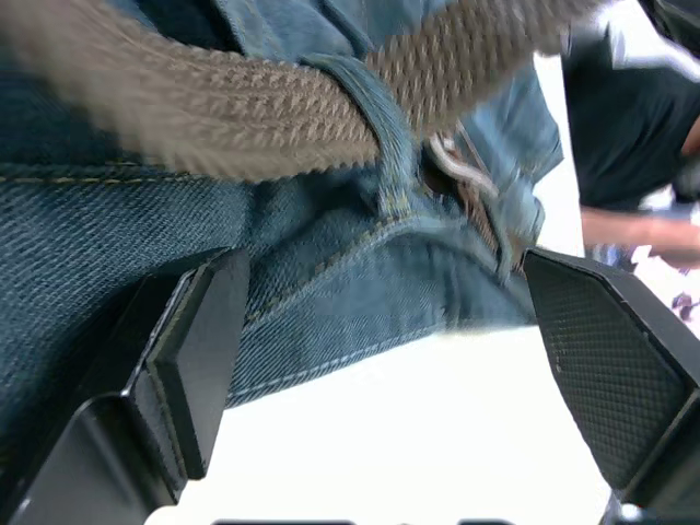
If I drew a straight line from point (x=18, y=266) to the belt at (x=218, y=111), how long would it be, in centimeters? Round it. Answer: roughly 4 cm
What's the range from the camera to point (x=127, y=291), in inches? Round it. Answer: roughly 3 in
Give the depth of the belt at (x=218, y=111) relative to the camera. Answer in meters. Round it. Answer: roughly 0.08 m
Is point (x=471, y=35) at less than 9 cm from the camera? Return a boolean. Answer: false
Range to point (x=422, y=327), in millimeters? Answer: roughly 149 mm
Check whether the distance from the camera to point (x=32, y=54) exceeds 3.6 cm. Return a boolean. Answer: true
